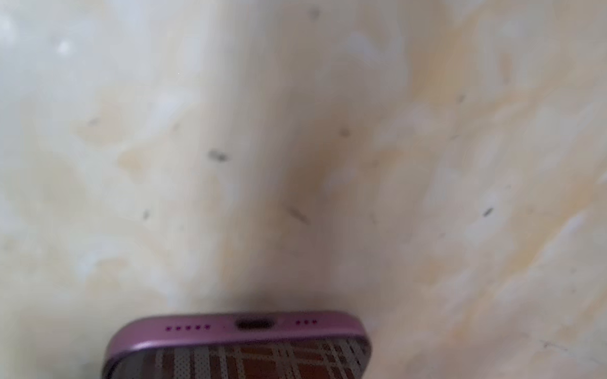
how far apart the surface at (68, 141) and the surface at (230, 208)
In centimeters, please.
It comes to 3.4 centimeters.

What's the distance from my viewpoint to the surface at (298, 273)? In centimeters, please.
9.3 centimeters or so.

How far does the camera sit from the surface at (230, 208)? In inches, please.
3.0 inches or so.

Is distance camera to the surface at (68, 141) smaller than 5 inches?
Yep

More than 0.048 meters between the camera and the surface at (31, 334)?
Yep

